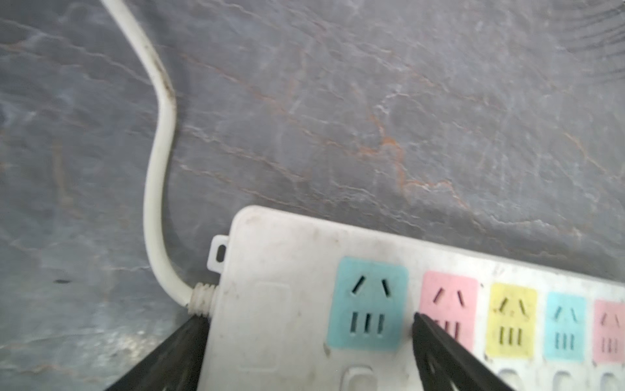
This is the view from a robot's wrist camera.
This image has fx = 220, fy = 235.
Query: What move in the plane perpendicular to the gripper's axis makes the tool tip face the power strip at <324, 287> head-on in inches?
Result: right by 0.2 and up by 0.8
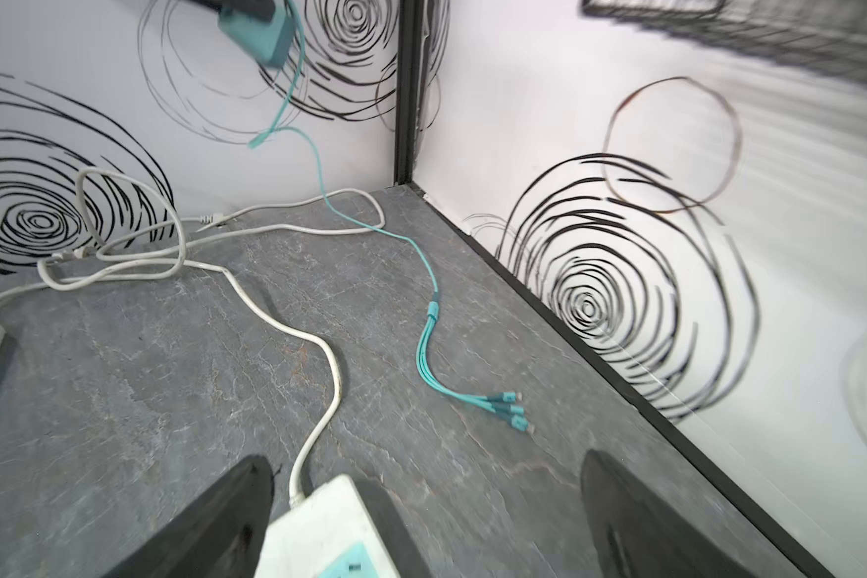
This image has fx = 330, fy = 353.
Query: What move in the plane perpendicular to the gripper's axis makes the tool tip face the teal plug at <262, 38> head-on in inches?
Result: left by 5.1 and up by 5.1
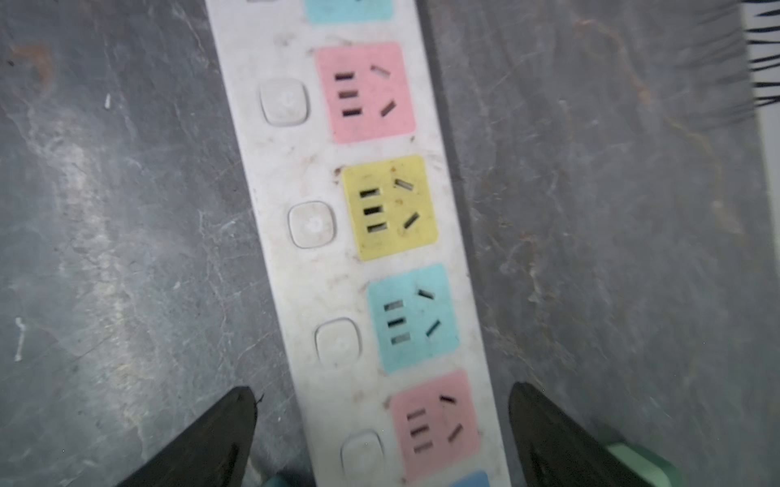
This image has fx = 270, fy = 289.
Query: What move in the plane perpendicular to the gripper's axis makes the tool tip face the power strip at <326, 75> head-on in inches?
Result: left by 0.9 and up by 3.7
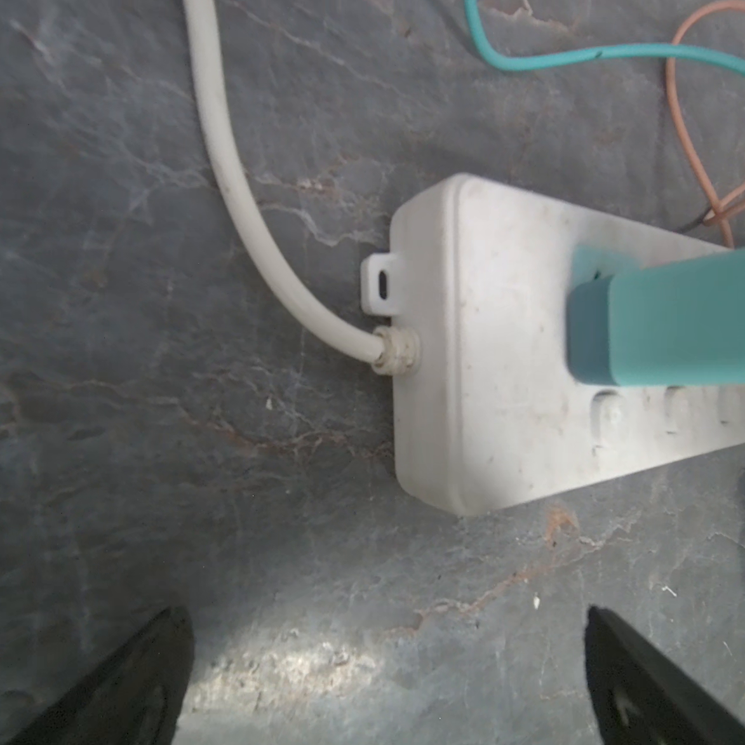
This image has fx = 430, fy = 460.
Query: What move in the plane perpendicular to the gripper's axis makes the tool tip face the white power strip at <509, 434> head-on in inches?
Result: right by 1.2 and up by 1.1
